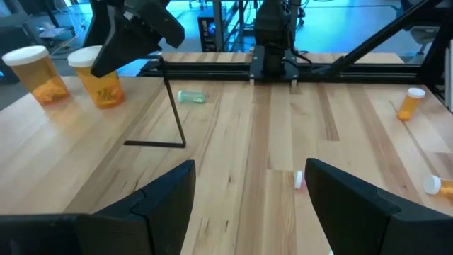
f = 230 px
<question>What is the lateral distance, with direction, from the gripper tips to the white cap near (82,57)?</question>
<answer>17.6 cm left</answer>
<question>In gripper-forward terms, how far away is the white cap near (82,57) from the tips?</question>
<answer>About 17.2 cm</answer>
